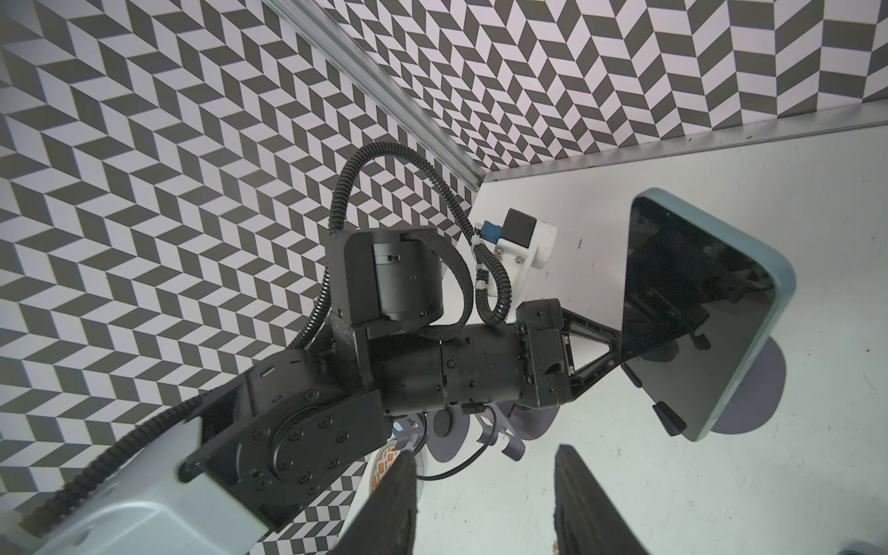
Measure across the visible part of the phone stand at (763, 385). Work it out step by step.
Actual span: about 6.3 cm
Endpoints: (734, 434), (783, 355)
Span in pixels = sqrt((783 - 734)^2 + (434 - 355)^2) = 93 px
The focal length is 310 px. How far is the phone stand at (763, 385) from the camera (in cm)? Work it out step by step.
Distance from the camera = focal length * actual span / span in pixels = 310 * 6.3 / 93 = 21.0 cm
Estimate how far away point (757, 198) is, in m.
0.261
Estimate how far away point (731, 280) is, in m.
0.116
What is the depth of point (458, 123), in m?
0.499
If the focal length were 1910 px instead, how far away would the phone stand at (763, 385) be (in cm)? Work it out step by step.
Distance from the camera = focal length * actual span / span in pixels = 1910 * 6.3 / 93 = 129.4 cm
